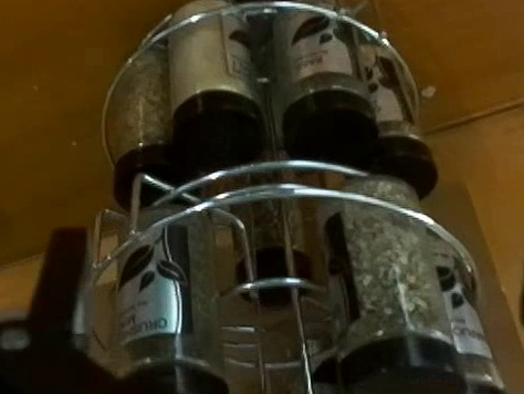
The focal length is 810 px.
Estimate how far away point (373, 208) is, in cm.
33.1
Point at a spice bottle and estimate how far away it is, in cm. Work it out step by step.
Position in the image: (217, 110)
Endpoints: (171, 99), (259, 89)
Span in pixels = sqrt((259 - 171)^2 + (99 - 89)^2) = 89 px
Real span: about 4.2 cm
Distance = focal length * real span / span in pixels = 810 * 4.2 / 89 = 38.2 cm
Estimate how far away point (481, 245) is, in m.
0.467
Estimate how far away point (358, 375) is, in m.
0.294
